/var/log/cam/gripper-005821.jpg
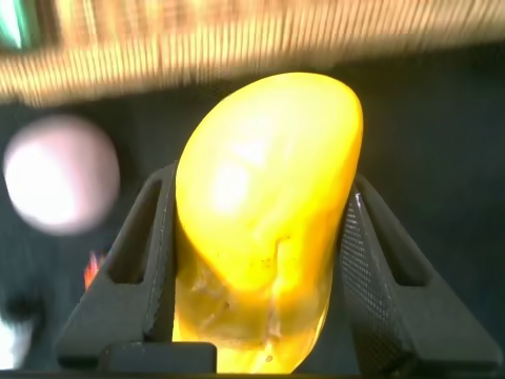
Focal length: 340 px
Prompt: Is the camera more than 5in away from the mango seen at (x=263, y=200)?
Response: no

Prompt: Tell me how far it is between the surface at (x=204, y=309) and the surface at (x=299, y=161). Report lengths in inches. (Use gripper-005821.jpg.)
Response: 2in

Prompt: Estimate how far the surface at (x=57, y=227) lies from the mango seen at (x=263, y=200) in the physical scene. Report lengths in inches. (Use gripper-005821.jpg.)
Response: 7in

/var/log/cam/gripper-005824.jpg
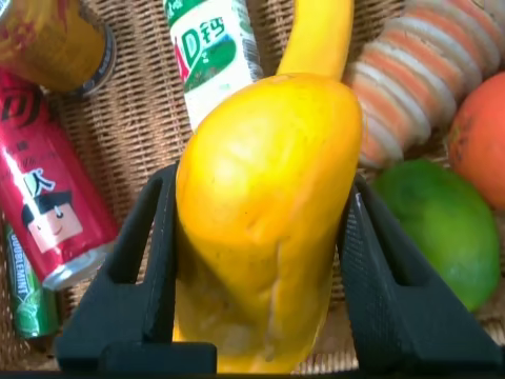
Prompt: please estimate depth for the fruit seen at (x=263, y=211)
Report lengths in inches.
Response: 4in

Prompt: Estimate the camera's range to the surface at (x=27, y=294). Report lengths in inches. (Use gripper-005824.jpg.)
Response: 9in

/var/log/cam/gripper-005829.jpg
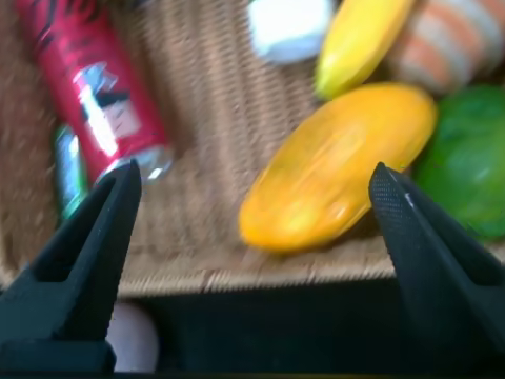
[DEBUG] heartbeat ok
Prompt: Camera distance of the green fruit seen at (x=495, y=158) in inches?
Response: 6in

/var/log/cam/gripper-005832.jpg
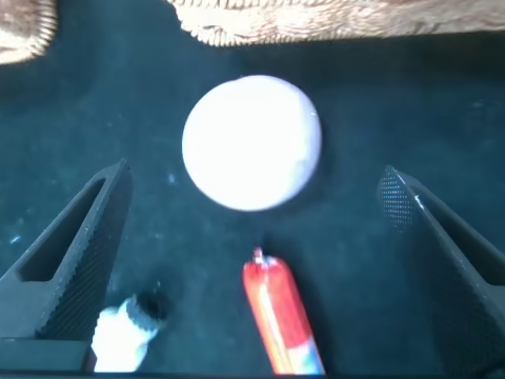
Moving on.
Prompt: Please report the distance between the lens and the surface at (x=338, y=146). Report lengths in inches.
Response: 8in

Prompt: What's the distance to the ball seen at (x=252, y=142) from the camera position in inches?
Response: 6in

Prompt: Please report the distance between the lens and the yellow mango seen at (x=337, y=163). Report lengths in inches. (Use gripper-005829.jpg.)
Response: 7in

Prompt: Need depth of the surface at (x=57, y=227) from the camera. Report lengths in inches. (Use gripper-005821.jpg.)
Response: 8in

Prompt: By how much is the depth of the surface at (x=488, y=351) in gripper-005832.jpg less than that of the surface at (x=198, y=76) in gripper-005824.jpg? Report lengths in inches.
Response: 5in

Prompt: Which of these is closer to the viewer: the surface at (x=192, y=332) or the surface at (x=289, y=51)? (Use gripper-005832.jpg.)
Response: the surface at (x=289, y=51)

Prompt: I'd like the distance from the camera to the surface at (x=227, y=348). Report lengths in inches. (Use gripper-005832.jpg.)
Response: 9in

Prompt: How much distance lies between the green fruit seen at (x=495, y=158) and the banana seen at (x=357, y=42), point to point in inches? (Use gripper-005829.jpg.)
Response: 3in

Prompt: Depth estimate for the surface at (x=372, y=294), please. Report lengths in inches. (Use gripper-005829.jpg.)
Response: 9in

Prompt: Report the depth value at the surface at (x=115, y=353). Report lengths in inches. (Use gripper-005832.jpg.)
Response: 8in

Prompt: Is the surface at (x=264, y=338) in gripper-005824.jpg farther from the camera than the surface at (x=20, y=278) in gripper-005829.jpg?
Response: yes

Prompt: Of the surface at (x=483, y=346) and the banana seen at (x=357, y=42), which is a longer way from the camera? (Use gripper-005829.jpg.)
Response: the banana seen at (x=357, y=42)

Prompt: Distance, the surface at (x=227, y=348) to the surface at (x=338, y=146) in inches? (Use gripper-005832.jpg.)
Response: 6in

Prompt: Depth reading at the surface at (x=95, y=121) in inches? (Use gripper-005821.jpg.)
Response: 9in

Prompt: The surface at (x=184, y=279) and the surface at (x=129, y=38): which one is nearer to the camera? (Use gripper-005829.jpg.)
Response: the surface at (x=184, y=279)

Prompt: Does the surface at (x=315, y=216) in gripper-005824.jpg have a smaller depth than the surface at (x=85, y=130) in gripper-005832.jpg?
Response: yes

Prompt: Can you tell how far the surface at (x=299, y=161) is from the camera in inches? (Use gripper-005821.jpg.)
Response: 4in

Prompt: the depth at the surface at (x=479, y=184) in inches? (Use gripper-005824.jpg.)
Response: 7in

